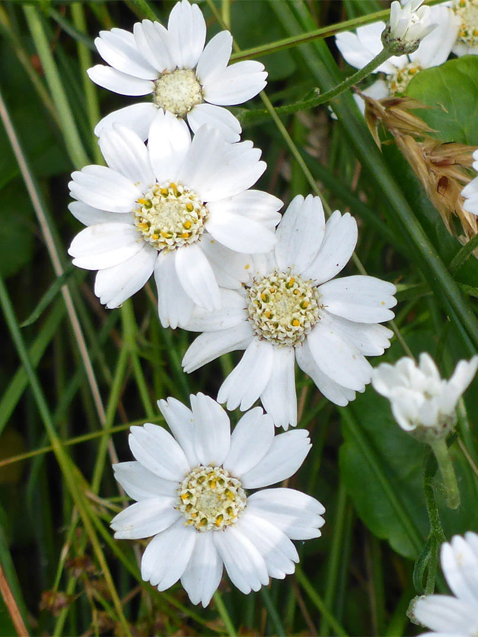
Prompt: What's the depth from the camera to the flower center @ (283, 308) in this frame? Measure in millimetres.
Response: 83 millimetres.

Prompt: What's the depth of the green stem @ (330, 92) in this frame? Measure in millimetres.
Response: 81 millimetres.

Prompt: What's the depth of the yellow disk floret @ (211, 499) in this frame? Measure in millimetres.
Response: 82 millimetres.

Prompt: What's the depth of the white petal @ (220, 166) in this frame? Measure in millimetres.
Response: 77 millimetres.

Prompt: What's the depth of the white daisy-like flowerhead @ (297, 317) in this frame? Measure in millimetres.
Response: 83 millimetres.

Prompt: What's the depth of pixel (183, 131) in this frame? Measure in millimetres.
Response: 79 millimetres.

